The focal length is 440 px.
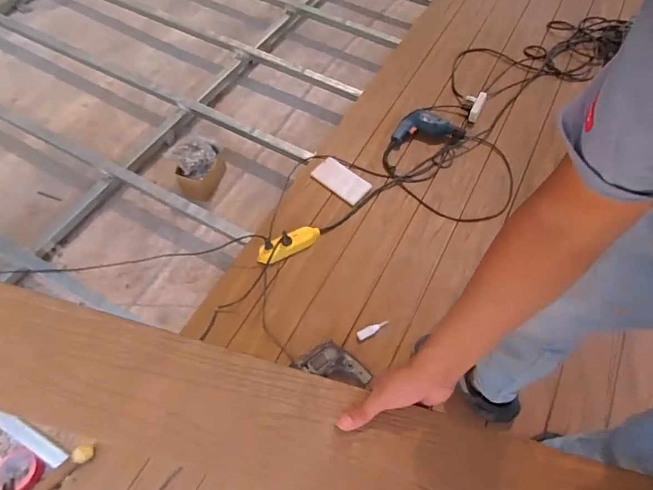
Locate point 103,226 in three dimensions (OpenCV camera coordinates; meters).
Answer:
(-0.784, -0.068, 1.623)

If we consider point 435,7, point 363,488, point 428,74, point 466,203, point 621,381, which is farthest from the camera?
point 435,7

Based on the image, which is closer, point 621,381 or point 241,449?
point 241,449

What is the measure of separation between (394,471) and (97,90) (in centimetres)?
196.9

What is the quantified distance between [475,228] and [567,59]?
0.965 m

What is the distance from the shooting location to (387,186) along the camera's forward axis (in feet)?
4.912

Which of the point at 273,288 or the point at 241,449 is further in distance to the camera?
the point at 273,288

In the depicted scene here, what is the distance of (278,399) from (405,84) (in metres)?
1.475

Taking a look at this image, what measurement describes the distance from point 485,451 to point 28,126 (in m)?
1.825

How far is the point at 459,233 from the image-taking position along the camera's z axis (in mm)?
1411

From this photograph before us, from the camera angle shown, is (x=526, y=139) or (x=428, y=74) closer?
(x=526, y=139)

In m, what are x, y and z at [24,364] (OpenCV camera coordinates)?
(-0.363, 0.142, 0.570)

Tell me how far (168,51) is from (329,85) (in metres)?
0.827

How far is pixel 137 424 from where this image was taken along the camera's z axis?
0.549 metres

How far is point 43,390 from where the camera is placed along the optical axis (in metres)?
0.559

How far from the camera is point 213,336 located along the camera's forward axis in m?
1.239

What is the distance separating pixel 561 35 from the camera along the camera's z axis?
1.839 meters

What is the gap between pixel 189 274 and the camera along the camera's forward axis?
1.518 metres

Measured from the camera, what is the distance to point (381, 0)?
2.137 m

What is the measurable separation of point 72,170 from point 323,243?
100.7cm

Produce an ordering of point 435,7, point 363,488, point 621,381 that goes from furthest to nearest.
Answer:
point 435,7
point 621,381
point 363,488

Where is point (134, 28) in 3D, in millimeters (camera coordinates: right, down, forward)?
(-885, -1004, 2067)

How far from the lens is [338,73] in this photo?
1.985 m
